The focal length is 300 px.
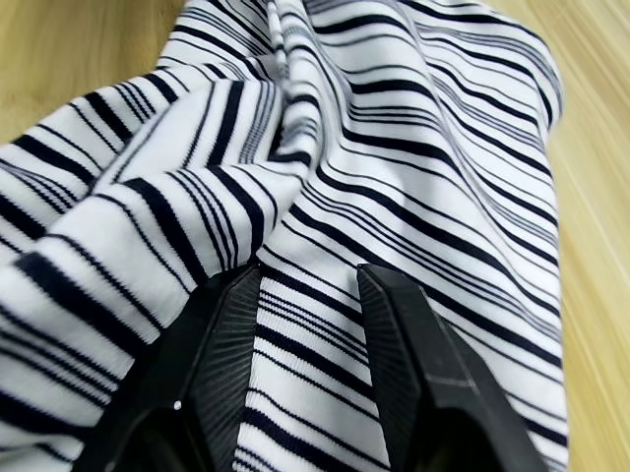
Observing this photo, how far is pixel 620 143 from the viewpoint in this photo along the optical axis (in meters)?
0.182

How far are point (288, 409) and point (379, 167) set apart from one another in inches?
3.45

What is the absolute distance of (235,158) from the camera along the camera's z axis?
3.66 inches

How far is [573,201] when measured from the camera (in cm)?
14.9

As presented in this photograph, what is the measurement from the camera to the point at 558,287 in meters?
0.120

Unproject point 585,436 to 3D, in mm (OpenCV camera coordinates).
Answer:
(94, 64, 102)

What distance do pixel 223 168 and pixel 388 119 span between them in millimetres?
68

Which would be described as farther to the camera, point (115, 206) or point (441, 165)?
point (441, 165)

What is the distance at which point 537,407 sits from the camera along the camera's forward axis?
0.089 m

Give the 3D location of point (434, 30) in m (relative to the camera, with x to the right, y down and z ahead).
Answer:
(0.065, -0.121, 0.163)

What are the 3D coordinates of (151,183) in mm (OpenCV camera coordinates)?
(-37, -16, 68)

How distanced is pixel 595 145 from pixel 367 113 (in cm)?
15.4

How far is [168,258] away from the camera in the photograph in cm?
7.0

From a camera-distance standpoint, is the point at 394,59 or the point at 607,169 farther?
the point at 607,169

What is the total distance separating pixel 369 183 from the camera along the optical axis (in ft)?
0.365

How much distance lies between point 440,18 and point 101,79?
0.176m

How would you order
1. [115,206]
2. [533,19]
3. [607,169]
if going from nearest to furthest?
[115,206]
[607,169]
[533,19]

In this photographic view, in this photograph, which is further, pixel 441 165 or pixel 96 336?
pixel 441 165

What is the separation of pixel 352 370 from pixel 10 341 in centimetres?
7.9

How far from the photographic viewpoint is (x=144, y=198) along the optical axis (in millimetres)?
66

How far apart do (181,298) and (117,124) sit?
6.7 centimetres

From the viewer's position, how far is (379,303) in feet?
0.247

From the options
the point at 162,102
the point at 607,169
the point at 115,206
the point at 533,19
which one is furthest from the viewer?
the point at 533,19
